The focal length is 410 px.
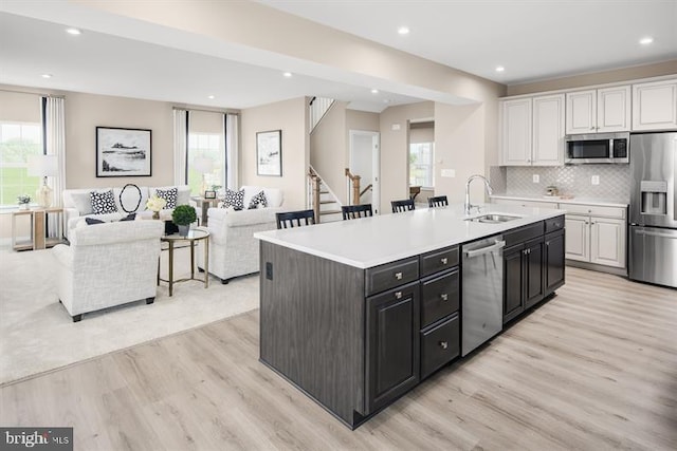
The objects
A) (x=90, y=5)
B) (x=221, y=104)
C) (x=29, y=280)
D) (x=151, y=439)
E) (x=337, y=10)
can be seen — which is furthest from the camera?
(x=221, y=104)

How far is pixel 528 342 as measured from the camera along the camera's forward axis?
3270 mm

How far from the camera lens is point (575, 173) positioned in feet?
19.7

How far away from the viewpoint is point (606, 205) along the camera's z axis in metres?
5.19

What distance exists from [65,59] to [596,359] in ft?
22.2

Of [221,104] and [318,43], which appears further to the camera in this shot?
[221,104]

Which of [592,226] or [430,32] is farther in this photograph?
[592,226]

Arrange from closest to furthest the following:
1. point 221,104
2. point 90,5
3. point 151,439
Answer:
point 151,439 < point 90,5 < point 221,104

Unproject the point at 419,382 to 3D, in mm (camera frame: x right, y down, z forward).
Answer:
(486, 947, 2469)

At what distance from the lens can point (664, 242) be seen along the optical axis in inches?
185

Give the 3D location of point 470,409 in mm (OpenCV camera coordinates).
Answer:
(760, 1063, 2371)

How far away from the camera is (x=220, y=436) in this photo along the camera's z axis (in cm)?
211

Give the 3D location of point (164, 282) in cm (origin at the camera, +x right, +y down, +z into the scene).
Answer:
(-211, 69, 498)

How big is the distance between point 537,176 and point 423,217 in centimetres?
349

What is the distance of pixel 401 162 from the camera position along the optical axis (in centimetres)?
925

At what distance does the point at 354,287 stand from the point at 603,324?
2.77 meters

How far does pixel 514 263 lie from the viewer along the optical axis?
11.2 feet

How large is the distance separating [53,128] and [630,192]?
30.0 feet

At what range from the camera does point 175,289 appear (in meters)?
4.65

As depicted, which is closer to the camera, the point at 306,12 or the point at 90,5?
the point at 90,5

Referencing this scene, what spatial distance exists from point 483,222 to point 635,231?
8.63 ft

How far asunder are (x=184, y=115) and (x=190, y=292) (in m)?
5.79

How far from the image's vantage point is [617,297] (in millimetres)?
4410
